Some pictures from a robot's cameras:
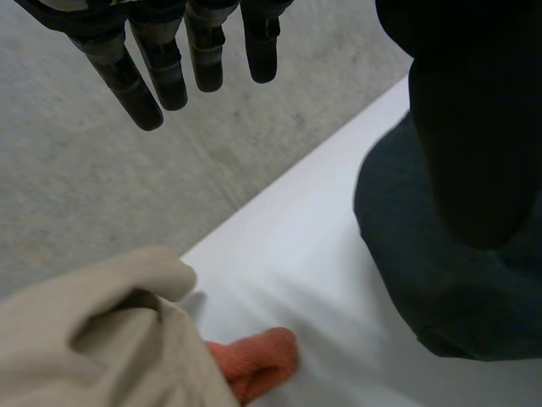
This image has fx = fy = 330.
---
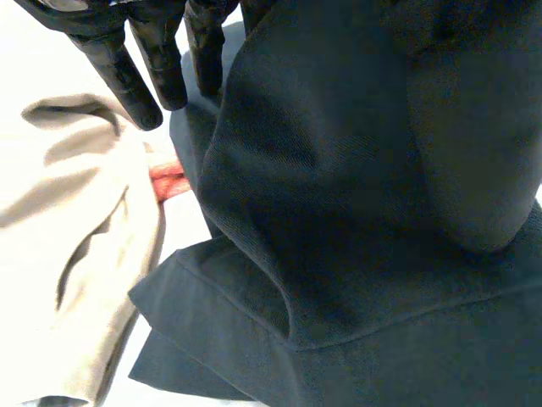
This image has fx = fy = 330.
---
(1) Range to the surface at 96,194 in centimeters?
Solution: around 28.8 centimetres
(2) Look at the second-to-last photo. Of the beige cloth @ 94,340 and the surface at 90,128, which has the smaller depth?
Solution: the beige cloth @ 94,340
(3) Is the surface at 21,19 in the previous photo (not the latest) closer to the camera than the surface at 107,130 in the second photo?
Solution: no
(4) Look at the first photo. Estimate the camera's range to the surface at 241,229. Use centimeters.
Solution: around 54.5 centimetres
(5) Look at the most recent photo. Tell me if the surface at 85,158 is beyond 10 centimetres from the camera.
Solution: yes
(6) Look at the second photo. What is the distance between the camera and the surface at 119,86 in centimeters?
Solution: around 10.5 centimetres
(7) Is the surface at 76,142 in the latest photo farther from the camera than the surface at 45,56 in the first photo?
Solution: no
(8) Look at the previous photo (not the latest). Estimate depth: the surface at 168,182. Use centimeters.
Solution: around 58.8 centimetres
